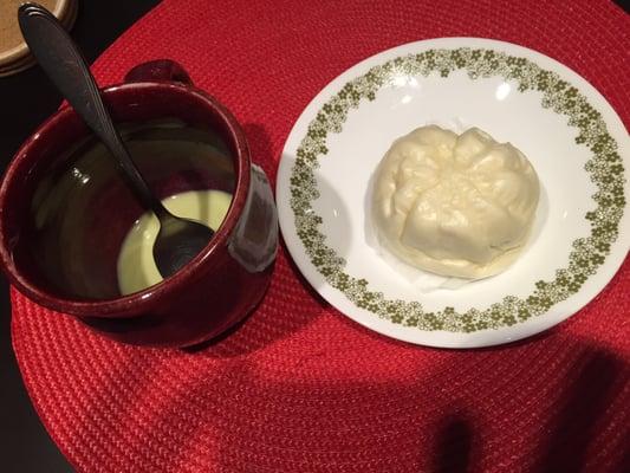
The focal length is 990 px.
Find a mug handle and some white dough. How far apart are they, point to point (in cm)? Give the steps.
Mug handle: at (158, 72), depth ≈ 47.6 cm
White dough: at (454, 201), depth ≈ 49.4 cm
Offset in the image plane ≈ 15.8 cm
Depth offset = 49.4 − 47.6 = 1.8 cm
Distance = √(offset in the image plane² + depth offset²) = √(15.8² + 1.8²) = 15.9 cm
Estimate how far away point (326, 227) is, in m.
0.515
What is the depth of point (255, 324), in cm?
50.9
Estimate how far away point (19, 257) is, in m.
0.436
